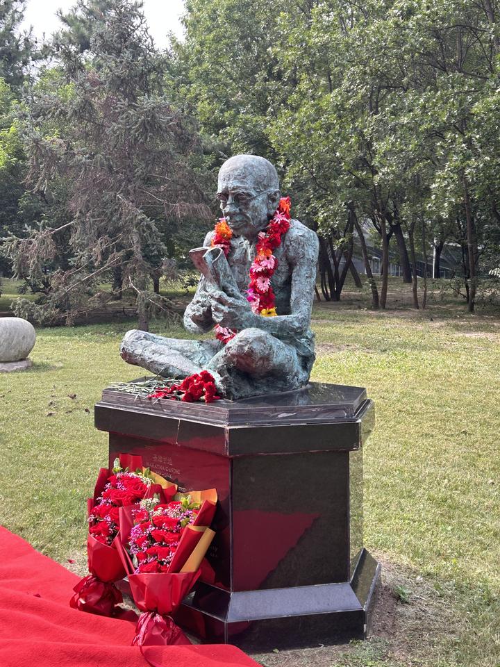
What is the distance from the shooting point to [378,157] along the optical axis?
52.8 ft

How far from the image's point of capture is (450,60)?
18.1 m

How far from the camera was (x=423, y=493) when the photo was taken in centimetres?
550

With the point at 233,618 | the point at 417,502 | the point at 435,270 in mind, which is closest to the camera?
the point at 233,618

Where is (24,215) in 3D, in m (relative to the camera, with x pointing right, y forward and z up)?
(-7.10, 19.77, 3.71)

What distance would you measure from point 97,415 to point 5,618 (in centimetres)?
116

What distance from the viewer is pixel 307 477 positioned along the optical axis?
3.31 m

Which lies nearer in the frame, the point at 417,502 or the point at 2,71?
the point at 417,502

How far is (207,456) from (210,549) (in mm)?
498

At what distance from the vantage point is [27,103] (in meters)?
16.9

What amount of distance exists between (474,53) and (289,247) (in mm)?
19231

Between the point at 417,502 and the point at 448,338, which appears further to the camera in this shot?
the point at 448,338

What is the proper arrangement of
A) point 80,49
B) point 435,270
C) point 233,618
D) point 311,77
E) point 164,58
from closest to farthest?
point 233,618, point 164,58, point 311,77, point 80,49, point 435,270

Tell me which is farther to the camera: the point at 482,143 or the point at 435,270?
the point at 435,270

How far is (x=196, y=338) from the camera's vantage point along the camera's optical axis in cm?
1397

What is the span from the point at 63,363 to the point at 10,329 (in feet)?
4.60

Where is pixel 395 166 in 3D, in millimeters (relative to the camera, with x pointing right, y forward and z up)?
(3639, 15688, 4177)

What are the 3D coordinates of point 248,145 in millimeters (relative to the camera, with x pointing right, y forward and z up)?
(-60, 21688, 6496)

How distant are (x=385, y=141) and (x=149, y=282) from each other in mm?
7083

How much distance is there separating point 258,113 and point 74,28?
10.9m

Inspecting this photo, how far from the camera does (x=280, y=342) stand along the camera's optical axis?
357 cm

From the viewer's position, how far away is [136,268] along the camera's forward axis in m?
15.8

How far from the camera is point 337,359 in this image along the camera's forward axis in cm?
1180
